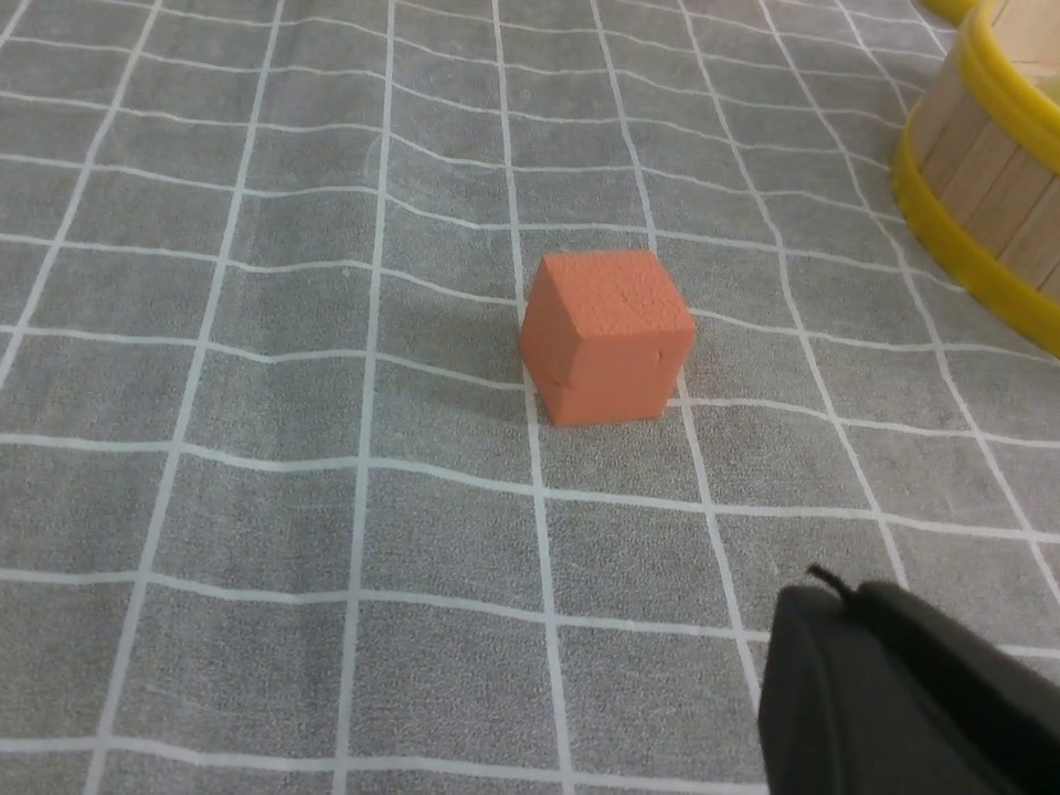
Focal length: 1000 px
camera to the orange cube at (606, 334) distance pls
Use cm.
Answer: about 26.3 centimeters
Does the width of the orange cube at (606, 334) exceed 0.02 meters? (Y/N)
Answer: Y
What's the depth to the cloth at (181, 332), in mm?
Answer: about 283 millimeters
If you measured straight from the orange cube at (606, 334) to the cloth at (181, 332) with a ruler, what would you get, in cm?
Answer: about 11.9 centimeters
